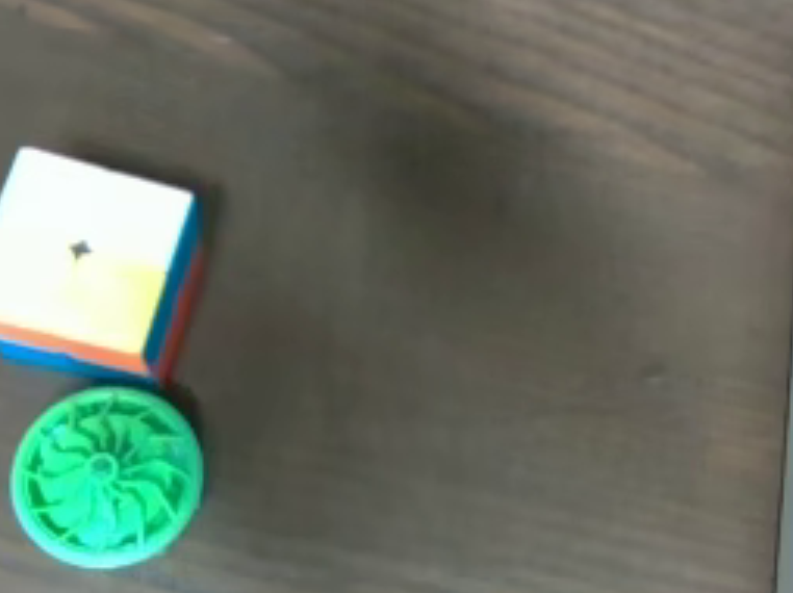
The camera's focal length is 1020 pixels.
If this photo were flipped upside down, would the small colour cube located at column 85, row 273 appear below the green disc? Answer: yes
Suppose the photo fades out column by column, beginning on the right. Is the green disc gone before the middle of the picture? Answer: no
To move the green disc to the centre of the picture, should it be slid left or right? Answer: right
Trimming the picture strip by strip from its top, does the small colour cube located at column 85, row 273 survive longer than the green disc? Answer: no
